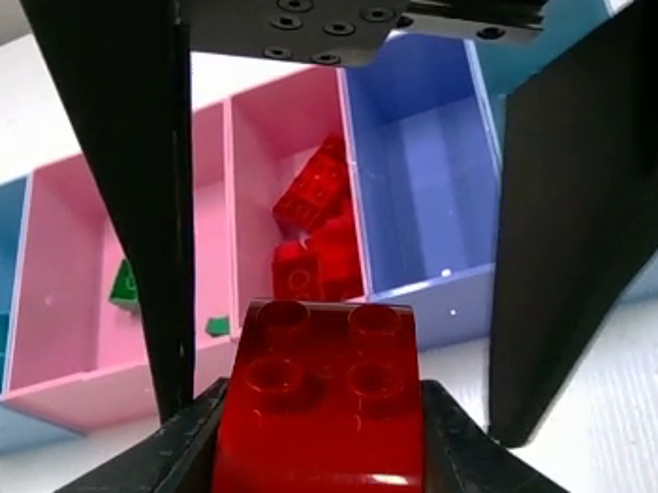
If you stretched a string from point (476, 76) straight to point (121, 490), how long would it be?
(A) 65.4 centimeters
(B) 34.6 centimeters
(B) 34.6 centimeters
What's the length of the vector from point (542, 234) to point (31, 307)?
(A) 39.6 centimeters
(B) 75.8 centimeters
(A) 39.6 centimeters
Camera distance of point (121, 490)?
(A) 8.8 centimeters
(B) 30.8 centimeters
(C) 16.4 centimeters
(A) 8.8 centimeters
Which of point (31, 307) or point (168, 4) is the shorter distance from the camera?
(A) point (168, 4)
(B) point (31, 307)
(A) point (168, 4)
